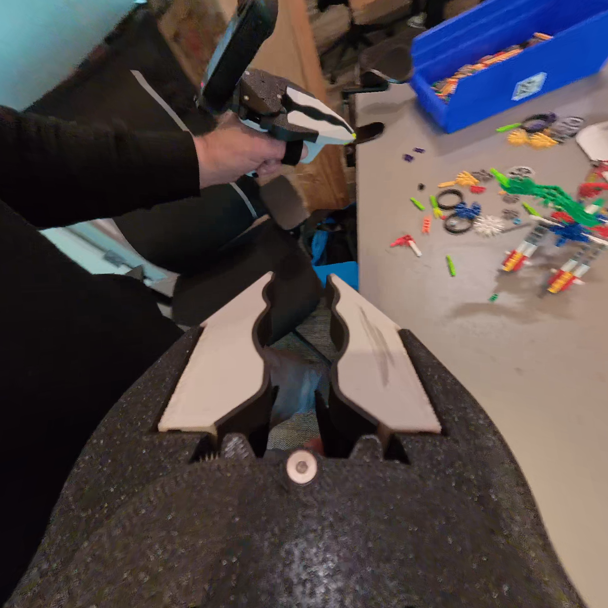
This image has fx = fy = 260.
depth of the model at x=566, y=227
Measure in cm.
29.5cm.
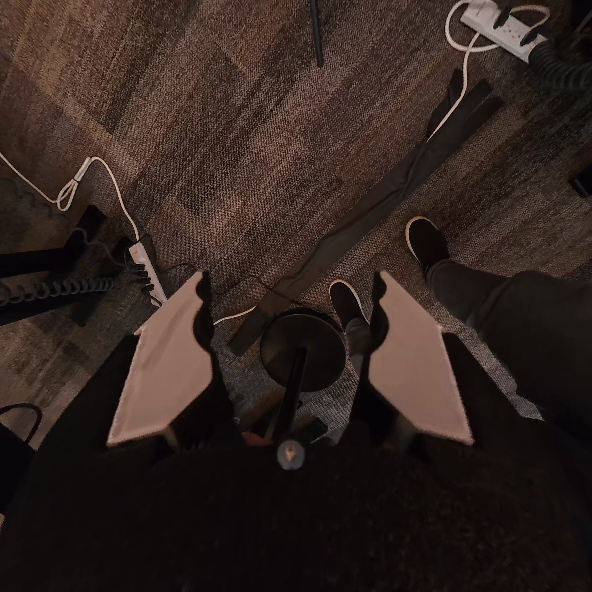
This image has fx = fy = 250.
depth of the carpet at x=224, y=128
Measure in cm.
90.6cm.
